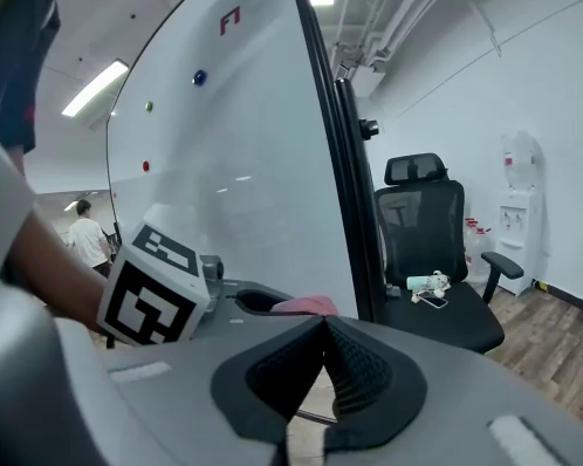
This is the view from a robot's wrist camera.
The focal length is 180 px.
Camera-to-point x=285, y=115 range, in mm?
212
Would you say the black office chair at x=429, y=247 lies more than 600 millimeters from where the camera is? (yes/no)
Yes.
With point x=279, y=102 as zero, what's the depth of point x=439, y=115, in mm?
1200
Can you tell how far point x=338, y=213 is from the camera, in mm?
210
